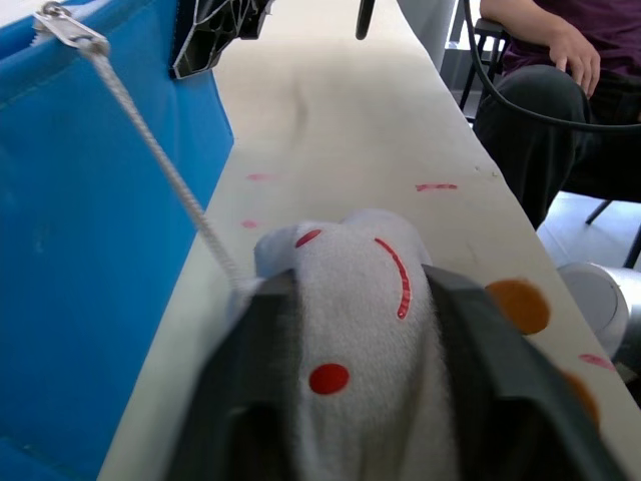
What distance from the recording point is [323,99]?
0.895ft

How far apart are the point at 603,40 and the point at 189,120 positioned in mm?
1029

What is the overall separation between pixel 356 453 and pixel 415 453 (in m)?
0.01

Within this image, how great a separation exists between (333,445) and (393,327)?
0.02 m

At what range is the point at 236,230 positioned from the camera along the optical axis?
0.17 meters

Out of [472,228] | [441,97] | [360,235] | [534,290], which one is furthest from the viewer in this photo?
[441,97]

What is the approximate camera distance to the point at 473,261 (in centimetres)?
16.1

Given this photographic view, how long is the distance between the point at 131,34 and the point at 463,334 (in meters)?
0.12

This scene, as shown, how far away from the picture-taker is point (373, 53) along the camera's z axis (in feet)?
1.13

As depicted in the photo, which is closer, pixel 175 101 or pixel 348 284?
pixel 348 284

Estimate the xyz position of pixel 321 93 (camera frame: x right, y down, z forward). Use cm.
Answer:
(-0.1, -10.3, 28.0)

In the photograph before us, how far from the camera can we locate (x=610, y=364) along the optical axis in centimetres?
12.2

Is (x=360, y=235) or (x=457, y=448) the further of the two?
(x=360, y=235)

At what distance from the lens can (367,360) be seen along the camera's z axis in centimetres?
7.2

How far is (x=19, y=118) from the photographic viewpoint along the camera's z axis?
0.08 metres

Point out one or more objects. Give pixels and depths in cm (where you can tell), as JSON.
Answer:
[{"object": "cord", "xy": [174, 178]}, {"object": "white plush toy", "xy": [352, 332], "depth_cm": 7.5}]

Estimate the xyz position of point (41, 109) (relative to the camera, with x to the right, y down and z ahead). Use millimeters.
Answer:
(-59, -27, 82)

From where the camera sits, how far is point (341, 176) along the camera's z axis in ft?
0.67
